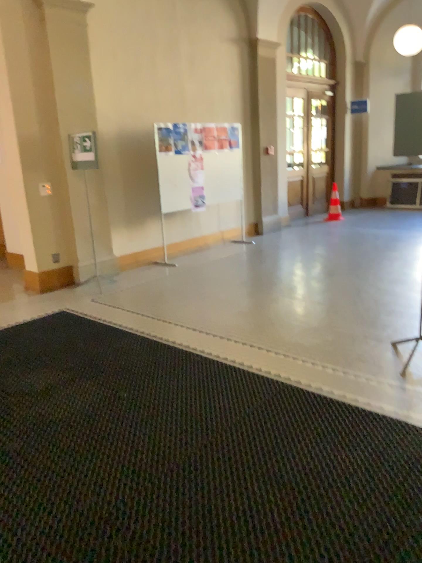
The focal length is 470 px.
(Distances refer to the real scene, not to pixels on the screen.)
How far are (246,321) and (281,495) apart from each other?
2248 mm

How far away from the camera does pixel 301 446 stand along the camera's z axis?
2451 mm

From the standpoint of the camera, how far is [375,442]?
2.45 metres

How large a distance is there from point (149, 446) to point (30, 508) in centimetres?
64

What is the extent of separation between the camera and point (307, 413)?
2.75 metres

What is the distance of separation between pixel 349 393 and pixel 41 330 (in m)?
2.87

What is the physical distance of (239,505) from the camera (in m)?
2.07

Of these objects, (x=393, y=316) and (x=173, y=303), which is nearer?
(x=393, y=316)

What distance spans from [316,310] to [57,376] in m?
2.40

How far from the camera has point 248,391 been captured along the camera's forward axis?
9.97ft

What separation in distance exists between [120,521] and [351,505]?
100cm

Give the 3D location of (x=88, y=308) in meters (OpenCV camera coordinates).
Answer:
(-1.28, 0.34, 4.94)

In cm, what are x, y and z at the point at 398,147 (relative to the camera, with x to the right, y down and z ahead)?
(126, -86, 315)

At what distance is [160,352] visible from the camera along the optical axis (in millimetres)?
3750

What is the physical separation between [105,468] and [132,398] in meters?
0.67

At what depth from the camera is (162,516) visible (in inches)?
80.2

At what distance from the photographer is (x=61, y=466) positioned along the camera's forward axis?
94.5 inches

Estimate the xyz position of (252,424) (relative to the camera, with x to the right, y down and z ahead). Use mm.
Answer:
(242, 845, 2670)

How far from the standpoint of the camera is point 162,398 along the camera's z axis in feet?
9.84
